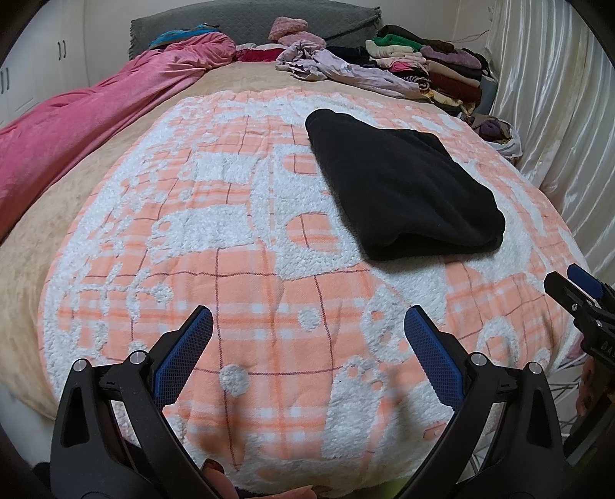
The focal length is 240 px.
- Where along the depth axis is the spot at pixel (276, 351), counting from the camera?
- 14.6 cm
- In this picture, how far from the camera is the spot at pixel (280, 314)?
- 16.2 cm
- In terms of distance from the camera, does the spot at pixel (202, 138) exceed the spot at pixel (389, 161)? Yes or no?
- Yes
